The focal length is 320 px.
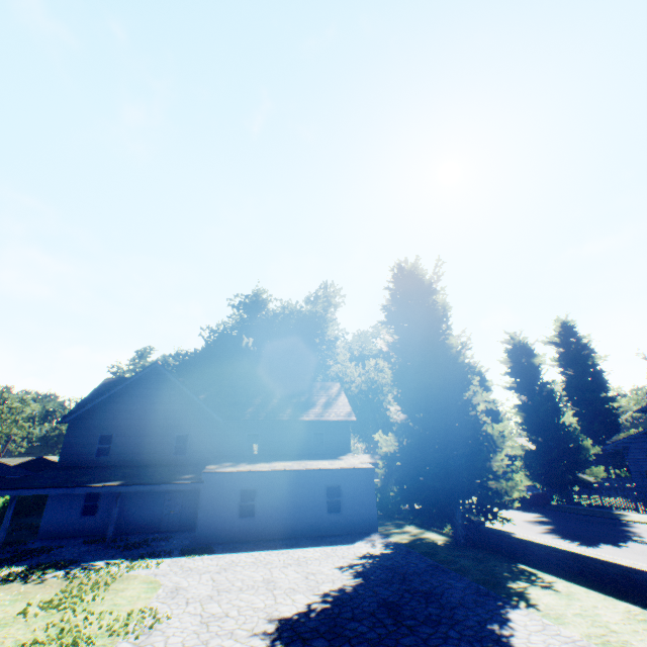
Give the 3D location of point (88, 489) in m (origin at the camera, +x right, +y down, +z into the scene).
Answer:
(-12.47, 8.82, 17.16)

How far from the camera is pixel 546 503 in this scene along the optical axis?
25359mm

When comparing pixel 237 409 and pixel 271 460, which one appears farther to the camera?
pixel 237 409

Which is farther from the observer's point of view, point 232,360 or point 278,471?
point 232,360

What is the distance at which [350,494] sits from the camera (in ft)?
63.8

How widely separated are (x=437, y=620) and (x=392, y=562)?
17.3 feet

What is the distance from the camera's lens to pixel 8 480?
45031 millimetres

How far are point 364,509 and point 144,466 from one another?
14805mm

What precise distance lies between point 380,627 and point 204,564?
8722mm

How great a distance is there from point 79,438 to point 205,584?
17198 millimetres

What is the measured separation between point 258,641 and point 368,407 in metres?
60.5

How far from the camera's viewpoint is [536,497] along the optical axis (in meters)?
25.4

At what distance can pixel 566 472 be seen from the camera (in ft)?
89.5

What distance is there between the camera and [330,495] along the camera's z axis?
1950cm

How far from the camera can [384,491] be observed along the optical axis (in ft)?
80.1

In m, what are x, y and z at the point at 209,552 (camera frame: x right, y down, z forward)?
(-5.31, 10.69, 15.10)

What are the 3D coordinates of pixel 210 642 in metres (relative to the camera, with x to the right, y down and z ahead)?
(-2.53, 7.17, 7.27)

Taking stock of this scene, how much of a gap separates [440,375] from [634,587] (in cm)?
927

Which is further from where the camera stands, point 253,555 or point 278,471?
point 278,471

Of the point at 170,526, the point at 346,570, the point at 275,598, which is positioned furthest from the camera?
the point at 170,526

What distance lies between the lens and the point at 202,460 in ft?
76.0

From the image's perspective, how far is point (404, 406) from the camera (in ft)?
56.7

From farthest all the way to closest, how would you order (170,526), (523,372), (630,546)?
1. (523,372)
2. (170,526)
3. (630,546)
